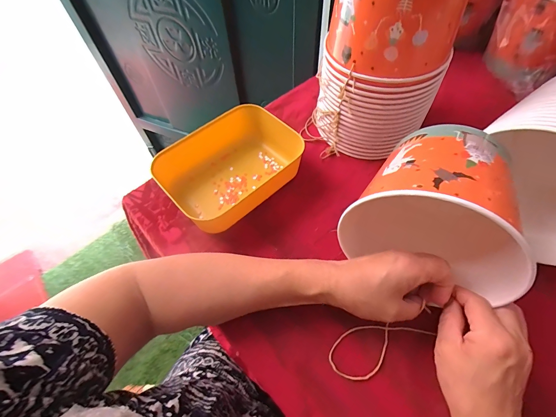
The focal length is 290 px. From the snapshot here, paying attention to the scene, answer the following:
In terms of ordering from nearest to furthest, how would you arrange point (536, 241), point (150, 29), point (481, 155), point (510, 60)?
point (481, 155) → point (536, 241) → point (510, 60) → point (150, 29)

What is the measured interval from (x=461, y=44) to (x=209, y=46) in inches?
22.32

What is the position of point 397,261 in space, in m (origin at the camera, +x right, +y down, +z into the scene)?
(0.114, 0.051, 0.274)

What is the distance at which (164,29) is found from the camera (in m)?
0.717

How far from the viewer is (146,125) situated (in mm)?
1154

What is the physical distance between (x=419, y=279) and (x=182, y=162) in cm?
33.9

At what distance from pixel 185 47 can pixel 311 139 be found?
1.648 ft

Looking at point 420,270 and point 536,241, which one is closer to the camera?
point 420,270

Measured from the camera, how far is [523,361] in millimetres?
235

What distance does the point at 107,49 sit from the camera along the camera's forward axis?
0.911 metres

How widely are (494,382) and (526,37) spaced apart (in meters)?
0.564

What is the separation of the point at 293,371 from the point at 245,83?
67.6cm

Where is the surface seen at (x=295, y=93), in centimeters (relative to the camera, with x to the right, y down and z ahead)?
(3.3, -22.0, 54.9)

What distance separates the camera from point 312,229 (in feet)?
1.283

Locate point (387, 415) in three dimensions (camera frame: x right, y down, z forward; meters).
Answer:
(0.108, 0.204, 0.281)

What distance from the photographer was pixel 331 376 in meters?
0.297

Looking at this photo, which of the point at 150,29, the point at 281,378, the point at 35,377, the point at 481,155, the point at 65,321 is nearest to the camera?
the point at 35,377

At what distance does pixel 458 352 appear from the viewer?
252 millimetres

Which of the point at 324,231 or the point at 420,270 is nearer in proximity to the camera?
the point at 420,270

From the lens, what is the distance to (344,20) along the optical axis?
341 mm

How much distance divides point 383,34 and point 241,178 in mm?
256

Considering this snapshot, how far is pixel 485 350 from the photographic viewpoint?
0.238 metres

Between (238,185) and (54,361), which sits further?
(238,185)
